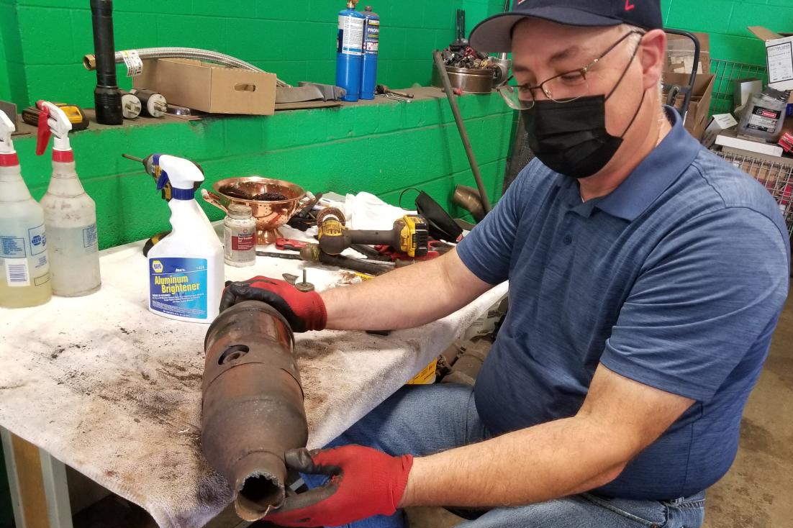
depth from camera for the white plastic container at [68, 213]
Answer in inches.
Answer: ~51.4 inches
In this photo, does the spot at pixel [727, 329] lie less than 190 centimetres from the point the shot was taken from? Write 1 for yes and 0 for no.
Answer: 1
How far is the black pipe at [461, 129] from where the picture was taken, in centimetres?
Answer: ~235.2 centimetres
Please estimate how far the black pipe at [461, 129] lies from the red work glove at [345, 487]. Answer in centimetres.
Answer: ~144.5 centimetres
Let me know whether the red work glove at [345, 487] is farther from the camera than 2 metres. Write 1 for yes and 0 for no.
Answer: 0
